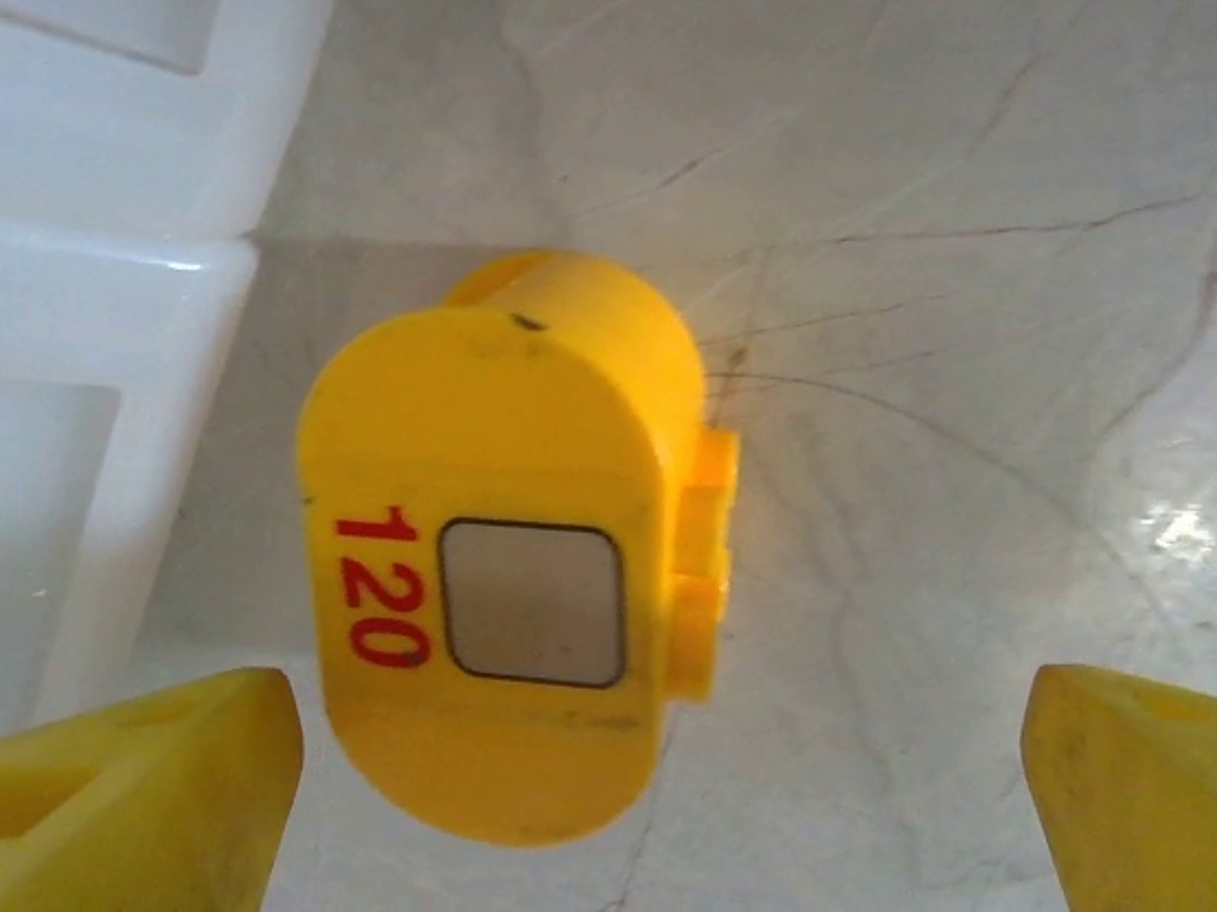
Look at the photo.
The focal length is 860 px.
### How wide is the rounded yellow lego, so I know how far to open the claw?
[A] 4.4 cm
[B] 2.9 cm
A

### What's the end-to-end length of the rounded yellow lego?
[A] 6.8 cm
[B] 12.6 cm
A

